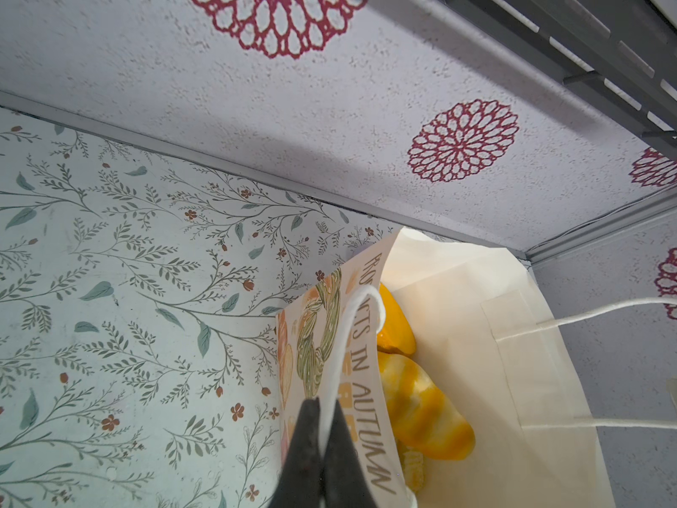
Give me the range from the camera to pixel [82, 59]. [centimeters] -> approximately 33.2 cm
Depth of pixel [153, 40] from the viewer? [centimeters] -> approximately 32.2 cm
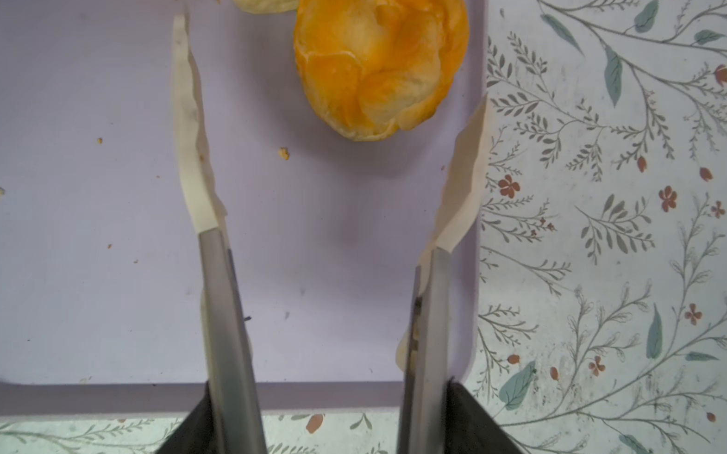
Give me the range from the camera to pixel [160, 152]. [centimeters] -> approximately 15.7 cm
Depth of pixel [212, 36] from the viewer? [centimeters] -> approximately 16.5 cm
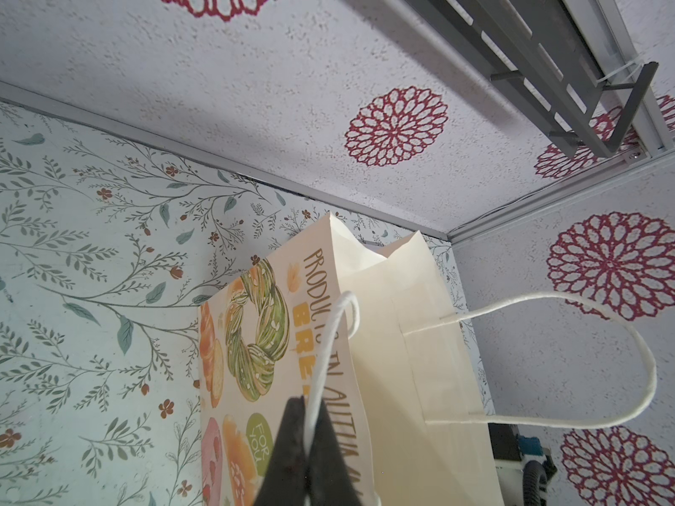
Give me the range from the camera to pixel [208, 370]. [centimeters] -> approximately 29.9 cm
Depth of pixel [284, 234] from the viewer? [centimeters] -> approximately 48.4 cm
